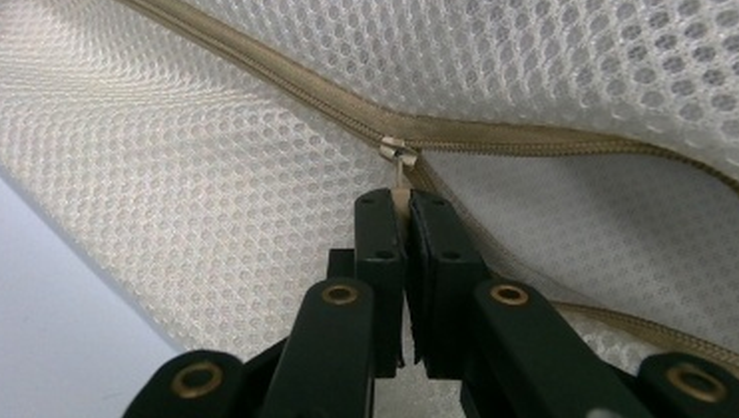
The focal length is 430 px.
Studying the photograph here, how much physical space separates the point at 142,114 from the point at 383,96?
8.0cm

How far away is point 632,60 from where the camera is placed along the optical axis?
0.07m

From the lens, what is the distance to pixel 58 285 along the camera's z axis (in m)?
0.13

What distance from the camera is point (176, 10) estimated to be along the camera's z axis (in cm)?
12.2

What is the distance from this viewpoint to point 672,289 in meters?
0.09

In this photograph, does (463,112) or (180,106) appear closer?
(463,112)

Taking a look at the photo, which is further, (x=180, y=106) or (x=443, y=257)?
(x=180, y=106)

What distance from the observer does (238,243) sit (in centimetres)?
11.4

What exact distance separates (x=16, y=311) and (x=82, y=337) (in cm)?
2.2

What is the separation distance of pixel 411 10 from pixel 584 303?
7.9 centimetres

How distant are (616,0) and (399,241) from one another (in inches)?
2.13

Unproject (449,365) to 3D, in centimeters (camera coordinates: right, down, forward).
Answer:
(1.4, 2.8, 7.7)

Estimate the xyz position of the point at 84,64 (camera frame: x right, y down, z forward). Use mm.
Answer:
(-102, -52, 152)

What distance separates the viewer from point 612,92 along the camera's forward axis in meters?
0.07

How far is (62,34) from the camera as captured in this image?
0.507ft

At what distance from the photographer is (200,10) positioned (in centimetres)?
11.7

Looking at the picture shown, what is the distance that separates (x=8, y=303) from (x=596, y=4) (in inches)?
6.60

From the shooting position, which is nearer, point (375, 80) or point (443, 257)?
point (443, 257)

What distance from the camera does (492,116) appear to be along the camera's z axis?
9.6 centimetres

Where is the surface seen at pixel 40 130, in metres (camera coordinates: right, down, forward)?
(-0.103, -0.025, 0.133)

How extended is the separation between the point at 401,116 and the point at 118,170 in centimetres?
8.5
